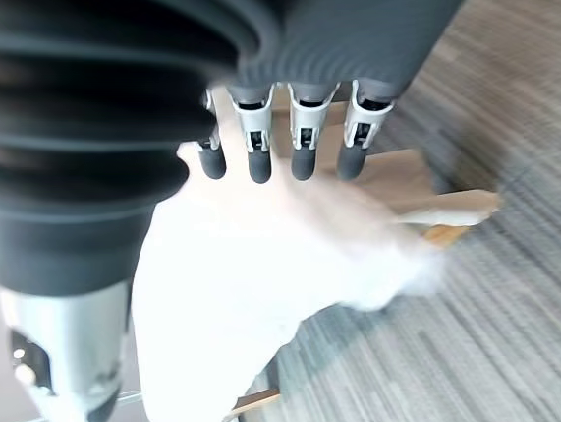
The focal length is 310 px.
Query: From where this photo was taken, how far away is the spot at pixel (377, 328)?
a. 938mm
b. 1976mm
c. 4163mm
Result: a. 938mm
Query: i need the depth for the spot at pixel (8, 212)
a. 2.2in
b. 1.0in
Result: a. 2.2in
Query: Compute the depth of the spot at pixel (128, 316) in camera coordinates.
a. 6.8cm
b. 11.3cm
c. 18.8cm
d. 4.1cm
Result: b. 11.3cm
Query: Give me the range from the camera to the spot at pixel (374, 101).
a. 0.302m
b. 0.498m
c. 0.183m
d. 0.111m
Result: d. 0.111m
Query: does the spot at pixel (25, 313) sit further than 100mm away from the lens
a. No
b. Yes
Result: a. No
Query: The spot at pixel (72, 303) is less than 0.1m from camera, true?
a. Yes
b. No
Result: a. Yes
